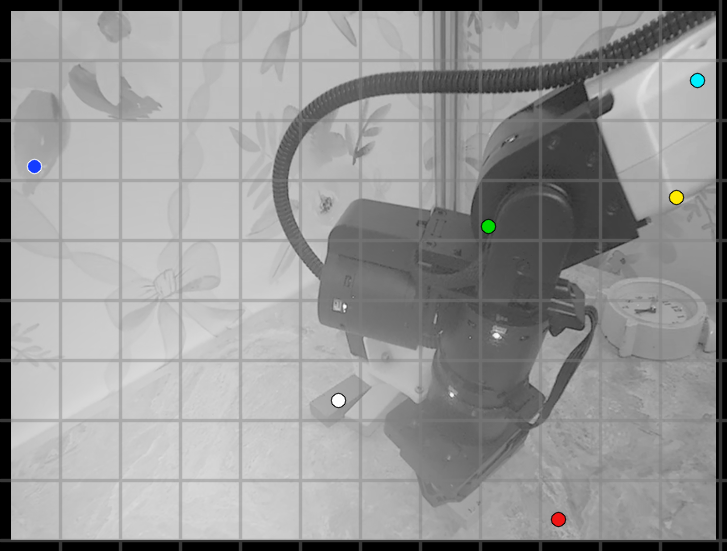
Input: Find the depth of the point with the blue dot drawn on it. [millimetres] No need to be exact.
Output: 535
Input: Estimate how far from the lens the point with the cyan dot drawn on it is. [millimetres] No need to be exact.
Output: 208
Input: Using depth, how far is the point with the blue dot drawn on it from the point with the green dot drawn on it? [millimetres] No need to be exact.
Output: 468
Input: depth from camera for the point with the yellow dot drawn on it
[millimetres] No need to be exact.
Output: 225
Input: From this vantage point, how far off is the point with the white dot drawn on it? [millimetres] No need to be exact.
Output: 547
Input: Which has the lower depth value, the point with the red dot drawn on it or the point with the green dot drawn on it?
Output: point with the green dot drawn on it
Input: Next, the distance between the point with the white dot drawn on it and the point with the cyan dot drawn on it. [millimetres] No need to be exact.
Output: 418
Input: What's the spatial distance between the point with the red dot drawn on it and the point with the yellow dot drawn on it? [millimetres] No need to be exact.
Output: 295
